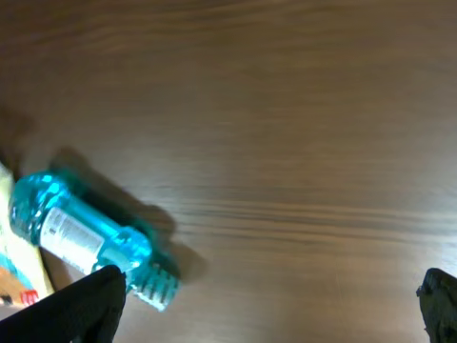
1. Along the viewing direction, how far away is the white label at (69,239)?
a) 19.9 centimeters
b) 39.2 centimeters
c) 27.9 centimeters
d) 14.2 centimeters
c) 27.9 centimeters
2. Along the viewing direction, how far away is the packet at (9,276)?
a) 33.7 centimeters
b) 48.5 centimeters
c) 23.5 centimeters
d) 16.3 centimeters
a) 33.7 centimeters
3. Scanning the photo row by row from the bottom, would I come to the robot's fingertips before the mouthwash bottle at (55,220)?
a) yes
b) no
a) yes
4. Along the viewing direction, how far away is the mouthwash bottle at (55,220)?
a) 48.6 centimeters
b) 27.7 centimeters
b) 27.7 centimeters
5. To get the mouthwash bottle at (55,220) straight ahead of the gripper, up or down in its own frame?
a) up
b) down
b) down
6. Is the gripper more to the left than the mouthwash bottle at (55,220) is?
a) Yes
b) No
b) No
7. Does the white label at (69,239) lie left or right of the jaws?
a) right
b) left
b) left
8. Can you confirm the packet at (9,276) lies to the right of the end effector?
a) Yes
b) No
b) No
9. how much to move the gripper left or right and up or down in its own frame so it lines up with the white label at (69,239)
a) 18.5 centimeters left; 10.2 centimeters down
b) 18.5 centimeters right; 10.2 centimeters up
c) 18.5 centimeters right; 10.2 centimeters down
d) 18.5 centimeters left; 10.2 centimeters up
a) 18.5 centimeters left; 10.2 centimeters down
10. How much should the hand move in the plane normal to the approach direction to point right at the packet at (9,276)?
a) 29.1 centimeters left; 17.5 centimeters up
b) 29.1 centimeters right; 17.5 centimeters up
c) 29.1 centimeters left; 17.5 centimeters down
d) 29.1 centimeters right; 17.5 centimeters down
c) 29.1 centimeters left; 17.5 centimeters down
